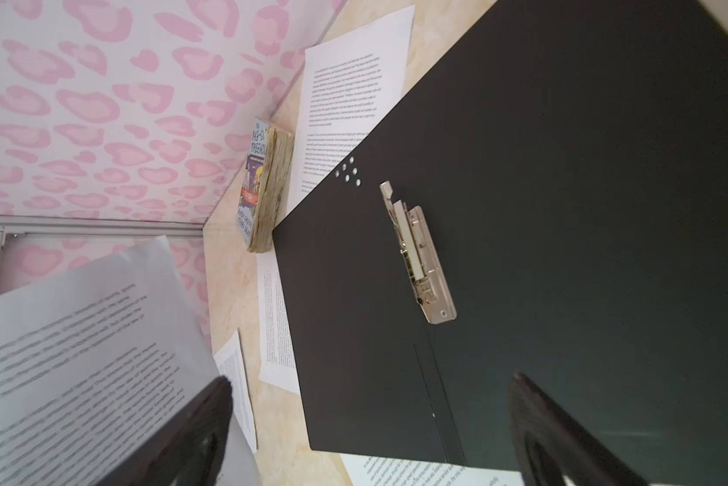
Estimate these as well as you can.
Move the jaws to point at the folder at (586, 189): how far each way (meters)?

0.14 meters right; 0.02 meters up.

Work out how far left or right the colourful paperback book at (263, 189) is from the claw. (Unit: meters)

0.16 meters left.

How far must the end effector move forward until its tips are level with the colourful paperback book at (263, 189) (meters)?

0.38 meters.

Forward distance along the tool axis, fingertips to the folder at (586, 189) (meters)?

0.11 meters.

